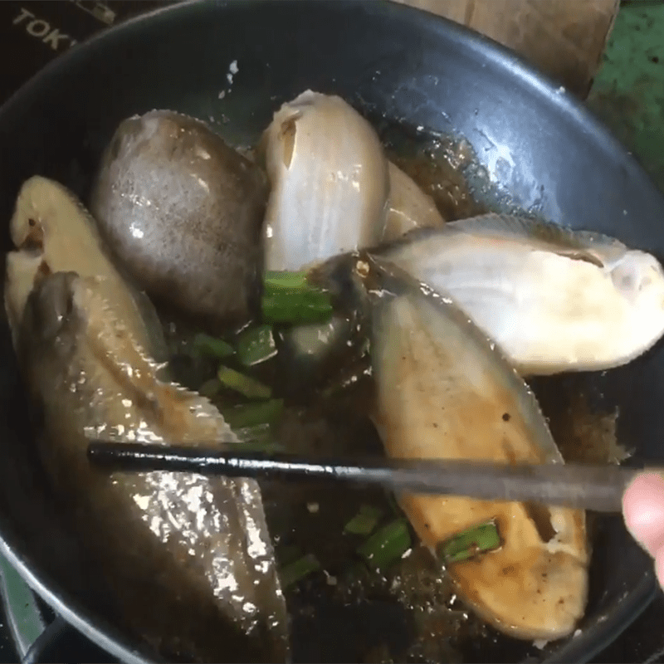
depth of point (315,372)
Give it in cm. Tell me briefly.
In camera coordinates, point (315,372) has a depth of 47.3cm.
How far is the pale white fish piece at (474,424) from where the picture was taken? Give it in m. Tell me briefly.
Looking through the camera, the pale white fish piece at (474,424) is about 0.450m away.
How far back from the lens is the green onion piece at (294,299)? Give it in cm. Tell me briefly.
From the lens, the green onion piece at (294,299) is about 46.6cm away.
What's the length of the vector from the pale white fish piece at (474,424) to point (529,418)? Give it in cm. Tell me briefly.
The distance of the pale white fish piece at (474,424) from point (529,418) is about 1.9cm.
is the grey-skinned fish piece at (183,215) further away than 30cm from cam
Yes
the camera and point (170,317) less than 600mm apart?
Yes
